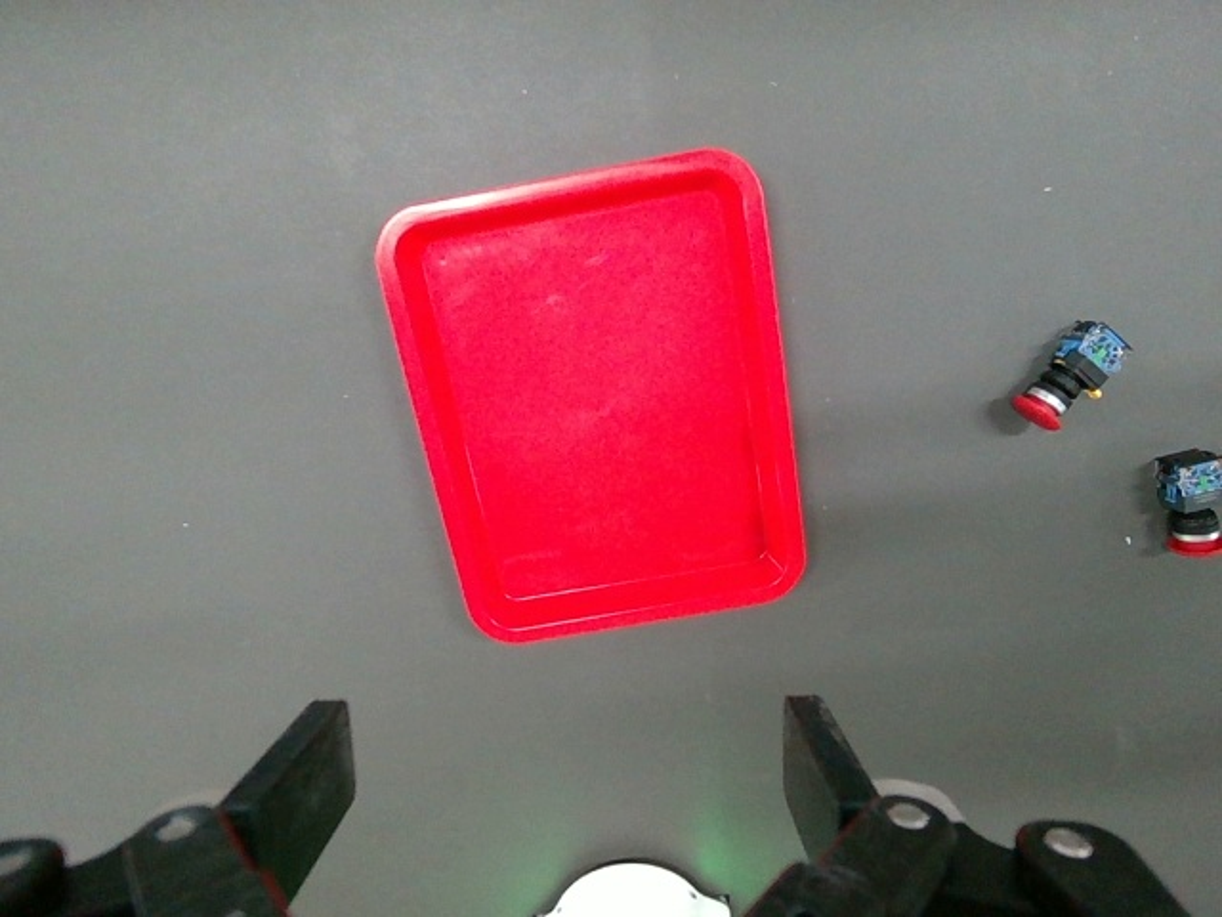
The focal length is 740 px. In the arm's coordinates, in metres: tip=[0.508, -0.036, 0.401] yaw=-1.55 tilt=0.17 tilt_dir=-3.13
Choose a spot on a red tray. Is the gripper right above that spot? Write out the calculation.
Red tray: pixel (592, 392)
Going straight down, the gripper lands at: (603, 410)
Offset right in the image ≈ -0.008 m
Offset up in the image ≈ 0.014 m
Image right, in the arm's axes = (cos(yaw), sin(yaw)) = (cos(-1.55), sin(-1.55)) = (0.021, -1.000)
Image up, in the arm's axes = (-sin(yaw), cos(yaw)) = (1.000, 0.021)
Move = offset right · image right + offset up · image up = -0.008 · (0.021, -1.000) + 0.014 · (1.000, 0.021) = (0.014, 0.008) m
Goal = tip + move = (0.508, -0.036) + (0.014, 0.008) = (0.522, -0.028) m
Distance to move = √(0.014² + 0.008²) = 0.016 m
Lined up (within 0.02 m)? 0.016 < 0.02, so yes
